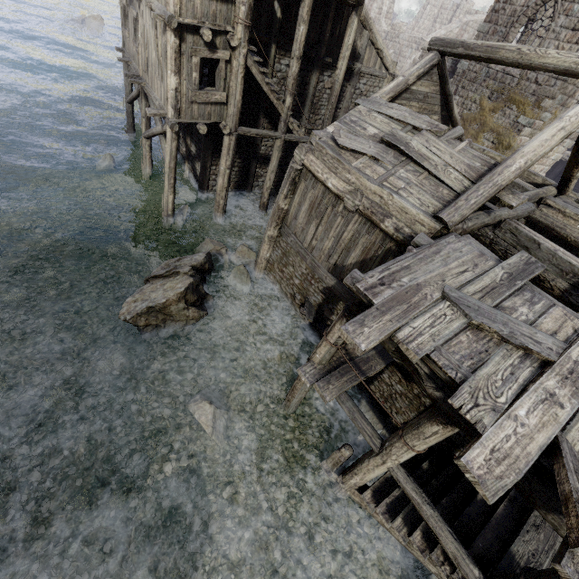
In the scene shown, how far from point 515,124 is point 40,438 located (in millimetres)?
23393

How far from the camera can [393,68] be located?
15477 mm

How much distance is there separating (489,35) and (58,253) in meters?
24.0

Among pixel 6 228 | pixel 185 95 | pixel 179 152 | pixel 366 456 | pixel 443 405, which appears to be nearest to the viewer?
pixel 443 405

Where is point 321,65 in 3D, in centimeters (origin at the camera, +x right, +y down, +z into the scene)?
(152, -1059, 1369)

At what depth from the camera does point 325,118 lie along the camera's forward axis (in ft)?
44.1

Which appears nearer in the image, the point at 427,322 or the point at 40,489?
the point at 427,322

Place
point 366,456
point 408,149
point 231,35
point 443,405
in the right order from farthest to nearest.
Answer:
point 231,35
point 408,149
point 366,456
point 443,405

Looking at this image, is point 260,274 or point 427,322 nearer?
point 427,322

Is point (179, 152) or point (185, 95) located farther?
point (179, 152)

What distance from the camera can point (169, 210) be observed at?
1283cm

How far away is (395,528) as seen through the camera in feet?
18.2

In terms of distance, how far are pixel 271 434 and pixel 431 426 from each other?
15.3ft

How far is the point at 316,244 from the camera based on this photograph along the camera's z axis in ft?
29.5

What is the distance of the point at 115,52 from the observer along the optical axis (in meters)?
31.3

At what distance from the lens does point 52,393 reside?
745 centimetres

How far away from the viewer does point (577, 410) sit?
3.63 m

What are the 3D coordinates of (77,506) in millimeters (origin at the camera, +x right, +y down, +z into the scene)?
(-4443, 4537, 6062)

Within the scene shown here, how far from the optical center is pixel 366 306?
16.5 ft

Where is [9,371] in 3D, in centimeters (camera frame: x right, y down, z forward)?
(-735, 215, 760)

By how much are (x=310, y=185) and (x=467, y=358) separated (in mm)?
6457

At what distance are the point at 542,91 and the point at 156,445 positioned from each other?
72.3ft

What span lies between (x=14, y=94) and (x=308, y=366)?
27054 mm
